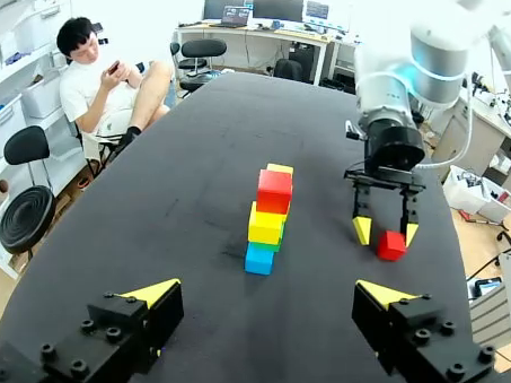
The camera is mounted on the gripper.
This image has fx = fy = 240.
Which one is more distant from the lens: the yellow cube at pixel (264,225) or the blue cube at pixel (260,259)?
The blue cube.
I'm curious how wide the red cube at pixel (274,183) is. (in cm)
3.0 cm.
